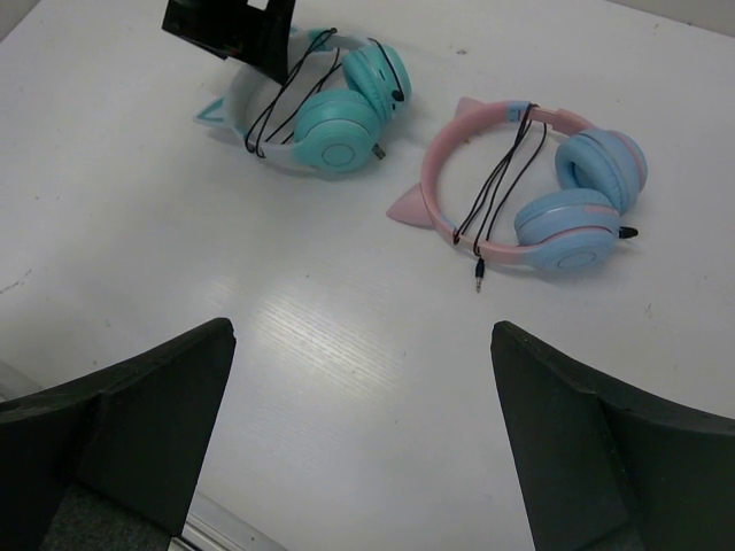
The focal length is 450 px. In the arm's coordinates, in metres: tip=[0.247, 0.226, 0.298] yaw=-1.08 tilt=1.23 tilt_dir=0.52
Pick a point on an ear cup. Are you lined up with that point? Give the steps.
Ear cup: pixel (338, 125)
Where the gripper would land if it went straight down: (404, 402)
Gap right in the image ≈ -0.053 m
Gap up in the image ≈ 0.246 m
Image right, in the arm's axes = (cos(yaw), sin(yaw)) = (cos(-1.08), sin(-1.08)) = (0.471, -0.882)
Image up, in the arm's axes = (-sin(yaw), cos(yaw)) = (0.882, 0.471)
Move = gap right × image right + gap up × image up = -0.053 × (0.471, -0.882) + 0.246 × (0.882, 0.471) = (0.192, 0.163) m
Target = tip + move = (0.247, 0.226) + (0.192, 0.163) = (0.439, 0.389) m
Distance to move = √(0.192² + 0.163²) = 0.252 m
Lined up (within 0.02 m)? 0.252 ≥ 0.02, so no
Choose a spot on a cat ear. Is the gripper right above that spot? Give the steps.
Cat ear: pixel (409, 211)
Where the gripper would land if it went straight down: (404, 402)
Gap right in the image ≈ 0.010 m
Gap up in the image ≈ 0.185 m
Image right, in the arm's axes = (cos(yaw), sin(yaw)) = (cos(-1.08), sin(-1.08)) = (0.471, -0.882)
Image up, in the arm's axes = (-sin(yaw), cos(yaw)) = (0.882, 0.471)
Move = gap right × image right + gap up × image up = 0.010 × (0.471, -0.882) + 0.185 × (0.882, 0.471) = (0.168, 0.078) m
Target = tip + move = (0.247, 0.226) + (0.168, 0.078) = (0.415, 0.304) m
Distance to move = √(0.168² + 0.078²) = 0.185 m
Lined up (within 0.02 m)? 0.185 ≥ 0.02, so no
